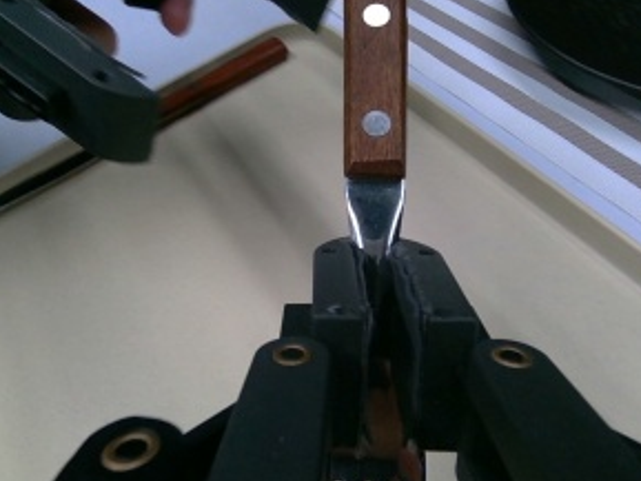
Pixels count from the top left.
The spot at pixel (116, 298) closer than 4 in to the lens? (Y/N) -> N
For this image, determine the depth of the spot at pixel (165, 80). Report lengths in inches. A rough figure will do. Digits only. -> 12
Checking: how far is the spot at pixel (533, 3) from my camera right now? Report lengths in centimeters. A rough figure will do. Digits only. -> 26
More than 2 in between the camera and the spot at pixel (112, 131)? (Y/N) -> Y
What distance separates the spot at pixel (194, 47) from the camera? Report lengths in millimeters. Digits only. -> 324
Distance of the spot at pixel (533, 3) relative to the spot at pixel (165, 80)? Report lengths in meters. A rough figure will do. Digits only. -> 0.22
